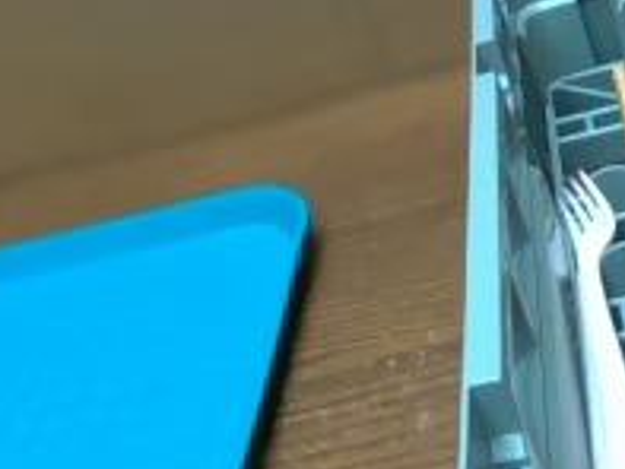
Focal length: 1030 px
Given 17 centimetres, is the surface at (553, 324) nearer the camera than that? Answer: No.
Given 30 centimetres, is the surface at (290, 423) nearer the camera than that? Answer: No.
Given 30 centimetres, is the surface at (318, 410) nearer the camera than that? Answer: No.
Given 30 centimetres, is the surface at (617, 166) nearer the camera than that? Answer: No.
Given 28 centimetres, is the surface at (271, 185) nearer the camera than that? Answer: No.
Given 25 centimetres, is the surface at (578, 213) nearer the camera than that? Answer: No.
